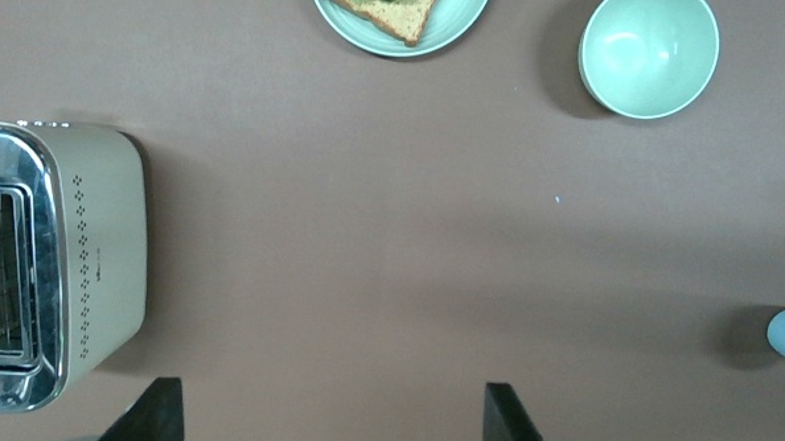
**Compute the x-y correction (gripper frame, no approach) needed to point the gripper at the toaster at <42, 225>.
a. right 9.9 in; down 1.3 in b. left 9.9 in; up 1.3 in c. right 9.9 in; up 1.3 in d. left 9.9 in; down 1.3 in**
b

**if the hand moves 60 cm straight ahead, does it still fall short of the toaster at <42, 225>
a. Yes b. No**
b

